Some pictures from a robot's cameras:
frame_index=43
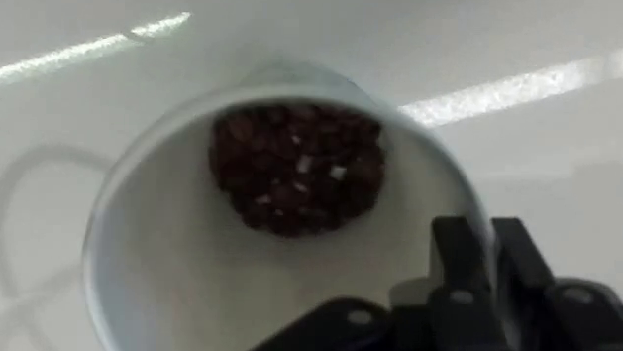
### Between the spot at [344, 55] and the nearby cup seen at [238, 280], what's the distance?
0.088 m

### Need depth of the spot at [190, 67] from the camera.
0.255 m

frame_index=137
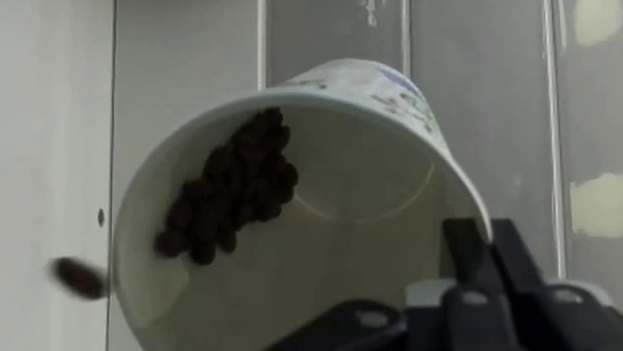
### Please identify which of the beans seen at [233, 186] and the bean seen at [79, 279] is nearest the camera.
The beans

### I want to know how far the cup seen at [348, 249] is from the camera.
0.225 m

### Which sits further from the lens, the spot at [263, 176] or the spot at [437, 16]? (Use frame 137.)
The spot at [437, 16]

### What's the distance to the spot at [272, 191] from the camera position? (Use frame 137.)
0.215 m

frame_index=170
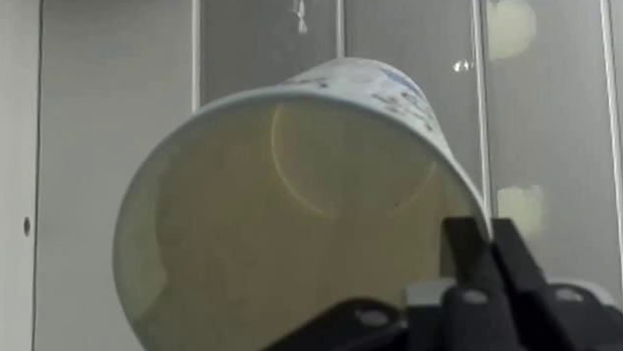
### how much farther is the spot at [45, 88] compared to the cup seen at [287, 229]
0.255 m

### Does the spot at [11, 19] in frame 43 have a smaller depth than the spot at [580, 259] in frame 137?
Yes

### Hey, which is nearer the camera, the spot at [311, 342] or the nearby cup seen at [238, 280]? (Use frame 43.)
The spot at [311, 342]

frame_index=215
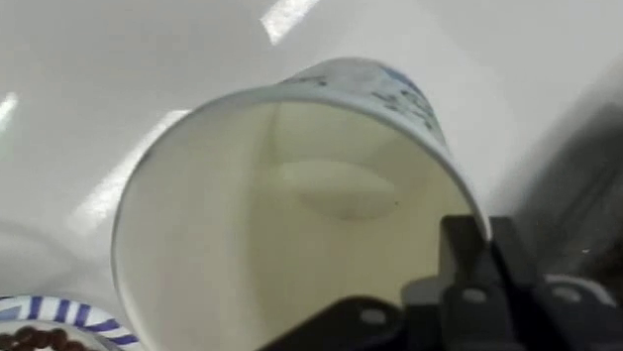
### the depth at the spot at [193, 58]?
0.338 m

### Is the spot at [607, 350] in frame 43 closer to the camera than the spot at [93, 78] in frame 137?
Yes

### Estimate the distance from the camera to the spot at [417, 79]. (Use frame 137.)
0.506 m

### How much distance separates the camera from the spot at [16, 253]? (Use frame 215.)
0.341 m

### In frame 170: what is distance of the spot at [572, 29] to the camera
0.529 m

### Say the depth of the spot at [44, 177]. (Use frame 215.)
0.335 m

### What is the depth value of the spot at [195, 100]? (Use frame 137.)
0.488 m

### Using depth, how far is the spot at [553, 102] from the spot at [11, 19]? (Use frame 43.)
0.189 m

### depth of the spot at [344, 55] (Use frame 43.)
0.251 m

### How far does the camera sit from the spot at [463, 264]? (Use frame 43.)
0.142 m

